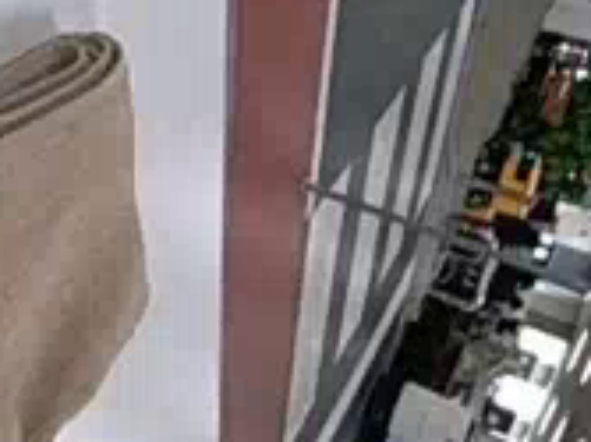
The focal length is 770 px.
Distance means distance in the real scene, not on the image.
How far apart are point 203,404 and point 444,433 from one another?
8.161 m

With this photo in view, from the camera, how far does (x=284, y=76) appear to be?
3.129m

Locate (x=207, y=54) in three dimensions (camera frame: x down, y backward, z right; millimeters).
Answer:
(-111, -502, -59)

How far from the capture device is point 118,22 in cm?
39.7

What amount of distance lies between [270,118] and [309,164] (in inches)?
25.36

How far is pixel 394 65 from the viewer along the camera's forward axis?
4516 millimetres

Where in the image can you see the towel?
[58,231]

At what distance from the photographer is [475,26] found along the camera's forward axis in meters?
6.702

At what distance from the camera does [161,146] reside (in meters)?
0.494

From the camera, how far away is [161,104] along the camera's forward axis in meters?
0.473

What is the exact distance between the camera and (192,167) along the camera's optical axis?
547 millimetres

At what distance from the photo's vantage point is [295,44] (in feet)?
10.184

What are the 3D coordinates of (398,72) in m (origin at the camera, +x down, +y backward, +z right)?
(-0.912, -4.699, 0.614)
